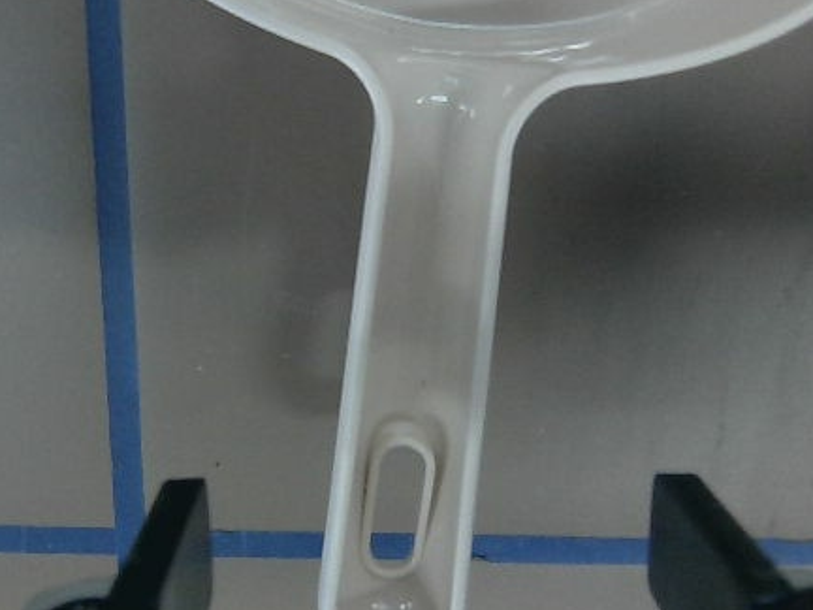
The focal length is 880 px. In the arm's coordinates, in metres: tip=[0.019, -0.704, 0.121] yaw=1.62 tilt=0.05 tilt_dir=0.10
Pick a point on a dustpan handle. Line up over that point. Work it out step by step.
Dustpan handle: pixel (409, 403)
Going straight down, the gripper lands at: (421, 415)
Error right in the image ≈ -0.003 m
Error up in the image ≈ 0.003 m
Image right, in the arm's axes = (cos(yaw), sin(yaw)) = (cos(1.62), sin(1.62)) = (-0.049, 0.999)
Image up, in the arm's axes = (-sin(yaw), cos(yaw)) = (-0.999, -0.049)
Move = error right · image right + error up · image up = -0.003 · (-0.049, 0.999) + 0.003 · (-0.999, -0.049) = (-0.003, -0.003) m
Goal = tip + move = (0.019, -0.704) + (-0.003, -0.003) = (0.016, -0.707) m
Length of the move = √((-0.003)² + (-0.003)²) = 0.004 m
Lined up already (within 0.02 m)? 0.004 < 0.02, so yes
